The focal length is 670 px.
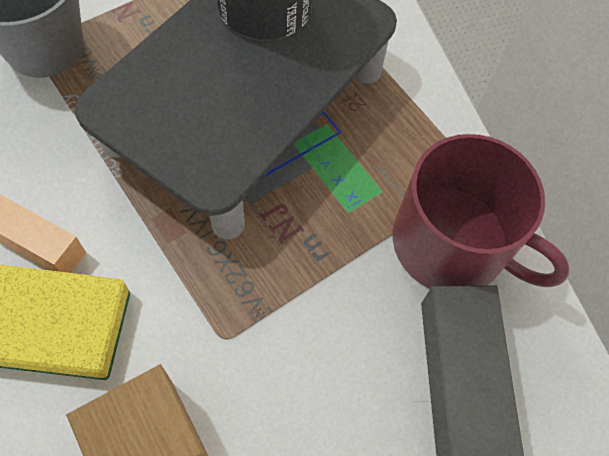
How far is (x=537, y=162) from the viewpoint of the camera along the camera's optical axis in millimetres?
1093

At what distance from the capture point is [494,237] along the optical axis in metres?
0.512

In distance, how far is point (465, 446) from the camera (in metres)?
0.413

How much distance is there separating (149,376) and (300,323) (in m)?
0.121

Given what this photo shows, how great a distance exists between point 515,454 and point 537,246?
5.20 inches

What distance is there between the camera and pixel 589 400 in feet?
1.540

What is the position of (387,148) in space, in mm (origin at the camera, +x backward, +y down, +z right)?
(-546, -65, 69)

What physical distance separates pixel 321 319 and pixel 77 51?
304mm

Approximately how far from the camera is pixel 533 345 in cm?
48.4

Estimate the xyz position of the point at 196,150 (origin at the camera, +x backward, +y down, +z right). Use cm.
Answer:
(-46.7, -5.4, -7.5)

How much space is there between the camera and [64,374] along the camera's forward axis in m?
0.457

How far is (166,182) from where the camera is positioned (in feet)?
1.493

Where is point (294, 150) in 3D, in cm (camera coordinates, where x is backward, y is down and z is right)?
(-54.1, -6.3, -0.8)

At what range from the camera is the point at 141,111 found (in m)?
0.478

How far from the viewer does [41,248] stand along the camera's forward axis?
0.468 m

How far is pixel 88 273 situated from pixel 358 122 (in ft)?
0.804
